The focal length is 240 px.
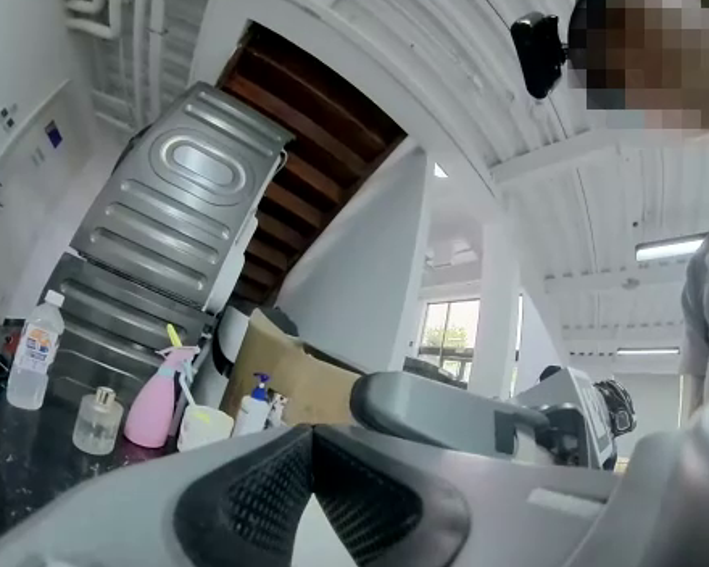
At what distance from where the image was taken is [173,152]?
2.199ft

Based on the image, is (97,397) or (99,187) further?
(99,187)

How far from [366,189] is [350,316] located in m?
1.13

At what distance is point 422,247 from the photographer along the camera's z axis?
143.3cm

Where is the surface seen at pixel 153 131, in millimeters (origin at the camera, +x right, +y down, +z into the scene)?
(-686, -577, 625)

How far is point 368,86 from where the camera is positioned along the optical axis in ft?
4.39

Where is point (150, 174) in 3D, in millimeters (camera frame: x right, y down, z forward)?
(-663, -390, 616)

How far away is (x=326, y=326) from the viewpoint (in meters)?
1.70

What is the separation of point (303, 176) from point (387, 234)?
0.81 metres

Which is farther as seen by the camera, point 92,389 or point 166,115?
point 166,115

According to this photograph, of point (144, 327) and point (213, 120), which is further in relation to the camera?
point (213, 120)

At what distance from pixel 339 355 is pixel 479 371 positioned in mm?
1034

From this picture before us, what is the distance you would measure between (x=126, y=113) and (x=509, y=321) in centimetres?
378.8

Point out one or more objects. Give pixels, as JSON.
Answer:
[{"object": "bottle", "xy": [36, 353]}]

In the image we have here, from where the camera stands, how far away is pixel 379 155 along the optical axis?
6.082 feet

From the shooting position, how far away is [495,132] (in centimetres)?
164.7

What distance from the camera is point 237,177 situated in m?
0.82

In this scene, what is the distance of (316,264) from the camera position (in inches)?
91.32
